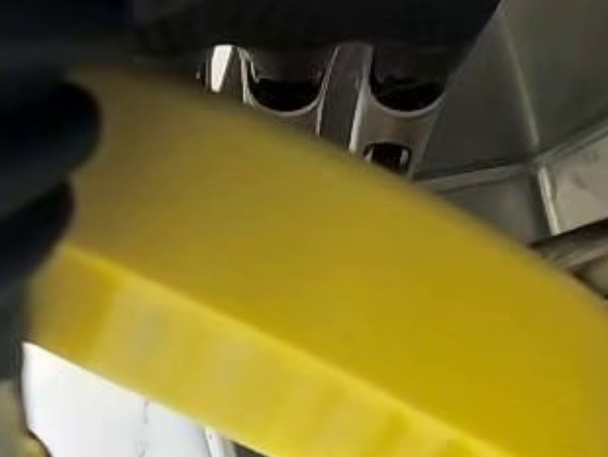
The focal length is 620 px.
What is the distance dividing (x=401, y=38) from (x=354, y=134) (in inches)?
2.01

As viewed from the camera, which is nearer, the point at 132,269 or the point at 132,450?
the point at 132,269

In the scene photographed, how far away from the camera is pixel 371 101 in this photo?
0.443ft

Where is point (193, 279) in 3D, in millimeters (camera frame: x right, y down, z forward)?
(-14, 7, 80)

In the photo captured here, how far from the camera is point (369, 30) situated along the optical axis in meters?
0.096

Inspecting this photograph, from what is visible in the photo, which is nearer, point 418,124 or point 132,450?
point 418,124

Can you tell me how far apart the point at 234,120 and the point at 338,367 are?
3.6 centimetres

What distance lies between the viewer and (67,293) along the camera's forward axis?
80 millimetres

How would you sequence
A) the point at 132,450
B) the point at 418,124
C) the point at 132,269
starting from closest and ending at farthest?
1. the point at 132,269
2. the point at 418,124
3. the point at 132,450

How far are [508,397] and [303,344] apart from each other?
30 millimetres

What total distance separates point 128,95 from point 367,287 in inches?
1.60

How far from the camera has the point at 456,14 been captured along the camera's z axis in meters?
0.095

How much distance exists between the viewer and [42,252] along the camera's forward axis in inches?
2.34

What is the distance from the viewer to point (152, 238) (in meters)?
0.080

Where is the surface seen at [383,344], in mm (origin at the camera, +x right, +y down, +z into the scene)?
(11, 16, 84)

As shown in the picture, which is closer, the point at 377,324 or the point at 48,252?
the point at 48,252

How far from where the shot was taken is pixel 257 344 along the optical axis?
8.0 cm

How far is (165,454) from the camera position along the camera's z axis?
0.411 metres

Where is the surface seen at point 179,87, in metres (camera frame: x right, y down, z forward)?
(-0.017, -0.019, 0.086)

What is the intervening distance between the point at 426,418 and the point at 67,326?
2.02 inches

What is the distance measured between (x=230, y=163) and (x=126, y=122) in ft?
0.048

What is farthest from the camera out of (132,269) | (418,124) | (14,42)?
(418,124)

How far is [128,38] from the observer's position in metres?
0.061
